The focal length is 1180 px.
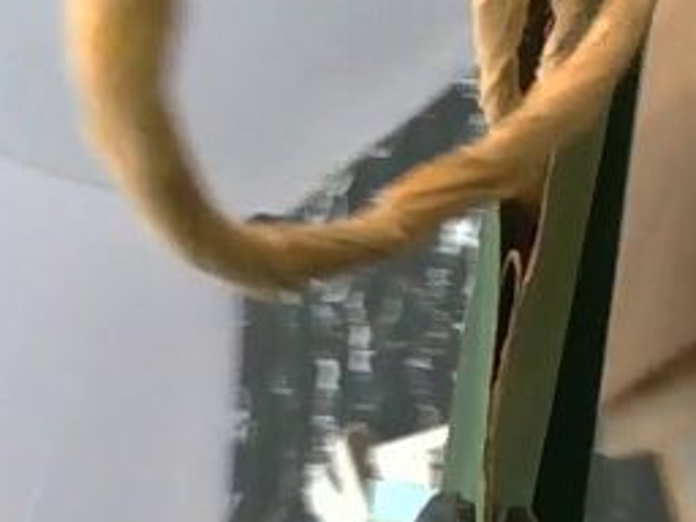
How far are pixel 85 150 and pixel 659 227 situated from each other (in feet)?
1.531

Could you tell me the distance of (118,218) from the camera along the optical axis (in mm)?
816

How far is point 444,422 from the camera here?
55.7 cm

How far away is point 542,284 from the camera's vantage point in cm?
12.8

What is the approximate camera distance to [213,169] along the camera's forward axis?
30.97 inches

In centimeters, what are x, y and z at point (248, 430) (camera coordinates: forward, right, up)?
(74.1, -6.0, -10.7)

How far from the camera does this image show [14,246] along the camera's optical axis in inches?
30.35

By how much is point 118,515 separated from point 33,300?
0.144 m

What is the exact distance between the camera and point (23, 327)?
752 mm

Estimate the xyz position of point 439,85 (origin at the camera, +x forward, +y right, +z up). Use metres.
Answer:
(0.662, 0.053, 0.096)

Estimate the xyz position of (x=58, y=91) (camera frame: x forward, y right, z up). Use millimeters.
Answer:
(726, -165, 97)

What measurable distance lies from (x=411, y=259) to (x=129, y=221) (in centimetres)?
26.5

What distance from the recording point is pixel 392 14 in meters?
0.639

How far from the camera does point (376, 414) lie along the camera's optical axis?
2.016 ft

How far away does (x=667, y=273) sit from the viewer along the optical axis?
0.386 m
